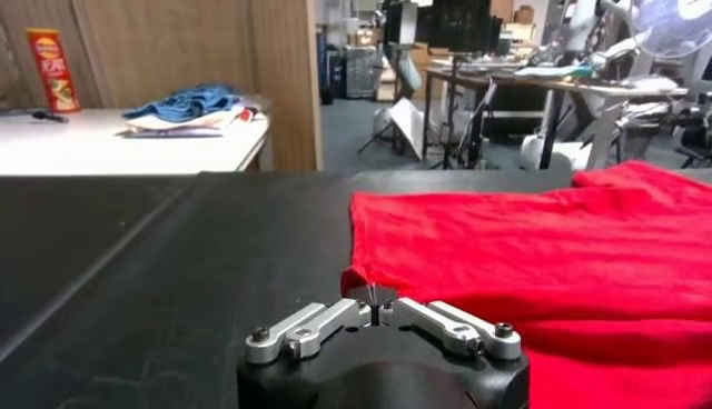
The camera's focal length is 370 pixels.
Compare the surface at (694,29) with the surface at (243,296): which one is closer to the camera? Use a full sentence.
The nearer to the camera, of the surface at (694,29) and the surface at (243,296), is the surface at (243,296).
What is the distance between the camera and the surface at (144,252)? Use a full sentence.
The distance between the lens and the surface at (144,252) is 13.7 inches.
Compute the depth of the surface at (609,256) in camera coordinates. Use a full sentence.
The distance from the camera to the surface at (609,256) is 13.5 inches.
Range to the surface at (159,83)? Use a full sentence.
The camera is separated from the surface at (159,83) by 46.6 inches.
